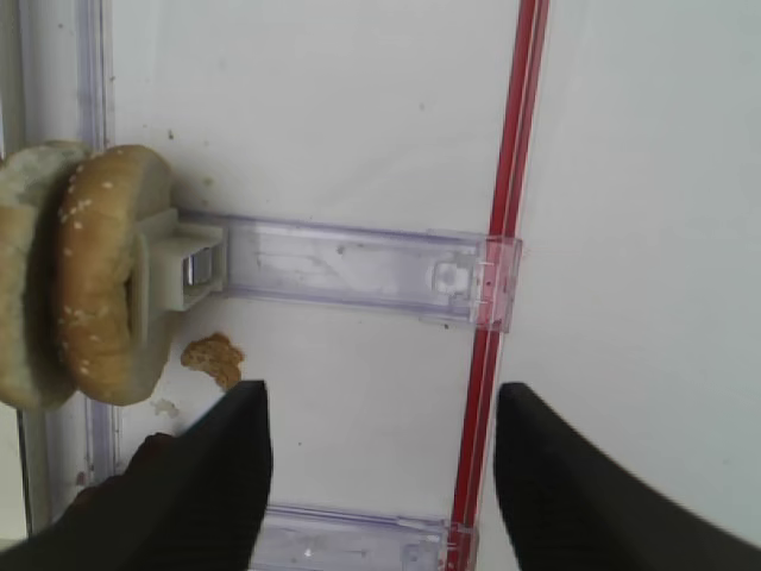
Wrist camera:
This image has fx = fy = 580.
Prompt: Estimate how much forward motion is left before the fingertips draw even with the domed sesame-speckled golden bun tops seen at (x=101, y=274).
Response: Approximately 5.1 cm.

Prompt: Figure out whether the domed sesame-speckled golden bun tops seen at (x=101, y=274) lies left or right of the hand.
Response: Left.

